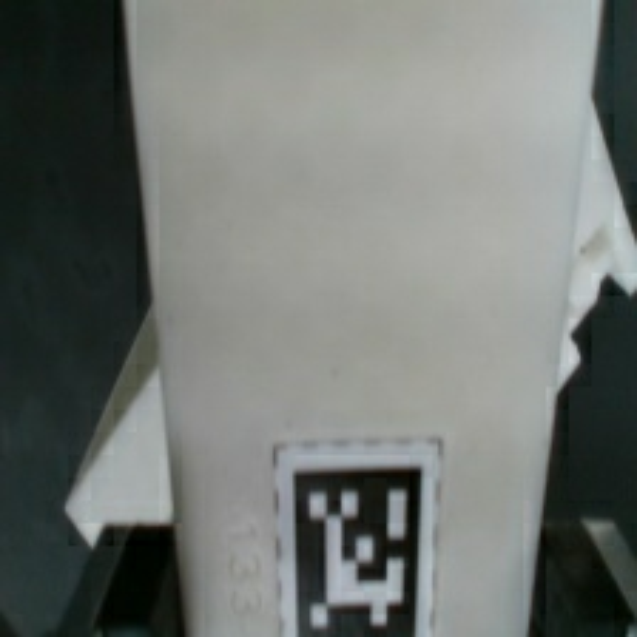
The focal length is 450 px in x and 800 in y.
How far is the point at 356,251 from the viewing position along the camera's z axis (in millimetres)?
56

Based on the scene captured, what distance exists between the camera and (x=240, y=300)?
0.188 feet

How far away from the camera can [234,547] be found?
6.4cm

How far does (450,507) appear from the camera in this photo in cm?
6.2

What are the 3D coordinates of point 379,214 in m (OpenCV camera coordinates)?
(0.007, -0.007, 0.055)

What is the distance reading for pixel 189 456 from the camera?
2.43 inches

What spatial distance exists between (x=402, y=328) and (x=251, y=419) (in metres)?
0.021

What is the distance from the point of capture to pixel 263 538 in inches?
2.49

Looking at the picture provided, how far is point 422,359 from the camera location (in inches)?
2.30

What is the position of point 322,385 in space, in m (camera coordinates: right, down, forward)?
(0.000, 0.005, 0.059)

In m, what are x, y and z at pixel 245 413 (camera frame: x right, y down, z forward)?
(-0.010, 0.008, 0.060)

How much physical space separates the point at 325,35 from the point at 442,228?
0.019 meters

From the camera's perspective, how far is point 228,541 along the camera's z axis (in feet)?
0.209

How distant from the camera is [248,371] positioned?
59 mm
